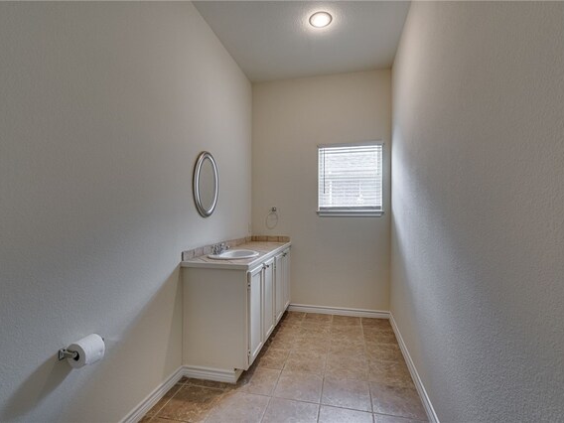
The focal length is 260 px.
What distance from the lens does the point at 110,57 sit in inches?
56.3

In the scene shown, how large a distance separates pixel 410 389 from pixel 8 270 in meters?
2.40

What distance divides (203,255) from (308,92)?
2.43 metres

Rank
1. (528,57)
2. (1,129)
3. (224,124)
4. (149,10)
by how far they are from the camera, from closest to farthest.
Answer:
(528,57), (1,129), (149,10), (224,124)

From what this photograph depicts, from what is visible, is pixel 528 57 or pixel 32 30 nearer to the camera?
pixel 528 57

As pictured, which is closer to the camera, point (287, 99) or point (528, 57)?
point (528, 57)

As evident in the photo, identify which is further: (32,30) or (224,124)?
(224,124)

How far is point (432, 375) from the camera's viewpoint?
1554 mm

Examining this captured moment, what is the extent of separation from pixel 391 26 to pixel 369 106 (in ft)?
2.84

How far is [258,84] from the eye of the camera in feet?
11.5

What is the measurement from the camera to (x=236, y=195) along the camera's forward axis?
3061 millimetres

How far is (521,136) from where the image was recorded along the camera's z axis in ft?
2.54

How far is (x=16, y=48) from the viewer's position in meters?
1.02

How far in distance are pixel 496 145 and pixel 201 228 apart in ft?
6.77

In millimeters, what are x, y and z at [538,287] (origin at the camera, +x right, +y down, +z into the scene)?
(695, 206, 701)

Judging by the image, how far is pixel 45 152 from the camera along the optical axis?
111 cm

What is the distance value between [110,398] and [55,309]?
651 mm

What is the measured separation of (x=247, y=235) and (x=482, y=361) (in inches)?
106

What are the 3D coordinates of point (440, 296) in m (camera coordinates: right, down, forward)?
(0.86, 0.46, 1.42)

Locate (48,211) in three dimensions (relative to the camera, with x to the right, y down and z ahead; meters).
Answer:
(-1.00, 0.00, 1.12)

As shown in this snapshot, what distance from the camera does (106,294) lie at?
1404 mm

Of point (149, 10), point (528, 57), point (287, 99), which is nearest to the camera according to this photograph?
point (528, 57)

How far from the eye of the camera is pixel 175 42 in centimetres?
199
